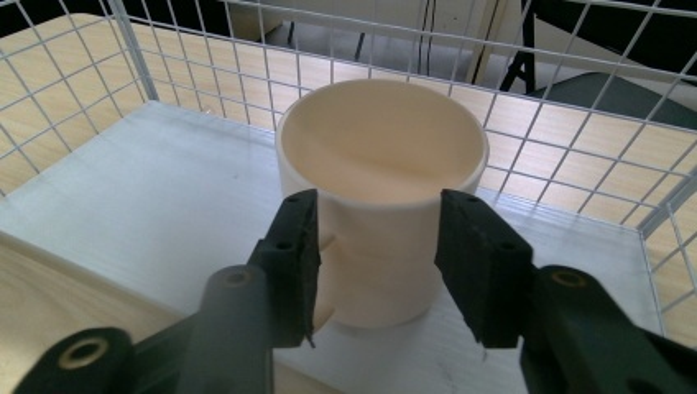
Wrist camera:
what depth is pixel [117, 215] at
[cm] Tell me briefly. Measured from the camera, pixel [117, 215] is 23 cm away.
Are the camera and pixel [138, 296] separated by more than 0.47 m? no
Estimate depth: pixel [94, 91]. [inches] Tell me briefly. The camera sees pixel [94, 91] at a depth of 14 in.
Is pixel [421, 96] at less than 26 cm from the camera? yes
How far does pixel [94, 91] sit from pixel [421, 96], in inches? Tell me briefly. The estimated distance from pixel [94, 91] to pixel [421, 96] is 14 in.
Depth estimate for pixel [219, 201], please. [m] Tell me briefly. Pixel [219, 201] has a depth from the camera of 0.24 m.
